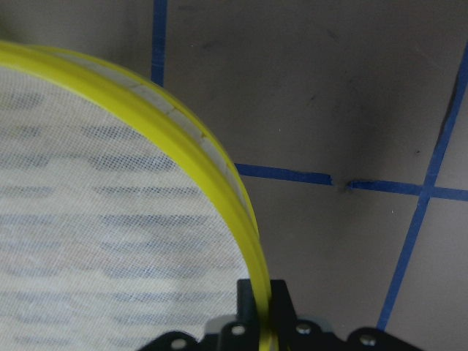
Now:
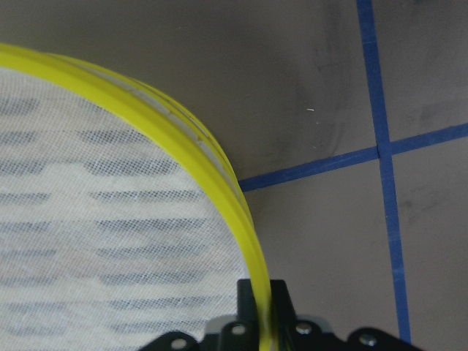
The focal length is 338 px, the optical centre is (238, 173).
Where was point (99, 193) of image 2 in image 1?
moved
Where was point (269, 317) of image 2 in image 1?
moved
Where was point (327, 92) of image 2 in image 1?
hidden
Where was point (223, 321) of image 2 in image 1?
moved
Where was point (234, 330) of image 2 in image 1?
on the gripper
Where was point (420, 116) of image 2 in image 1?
hidden
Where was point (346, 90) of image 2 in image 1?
hidden
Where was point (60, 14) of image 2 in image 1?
out of view
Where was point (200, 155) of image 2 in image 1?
moved
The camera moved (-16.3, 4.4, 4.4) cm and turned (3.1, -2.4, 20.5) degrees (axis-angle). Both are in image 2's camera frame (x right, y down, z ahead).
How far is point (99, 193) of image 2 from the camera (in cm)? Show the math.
Same point in image 1: it moved, so can't triangulate
Estimated depth ~ 15.4 cm
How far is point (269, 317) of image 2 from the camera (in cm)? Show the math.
Same point in image 1: it moved, so can't triangulate
Estimated depth ~ 13.8 cm
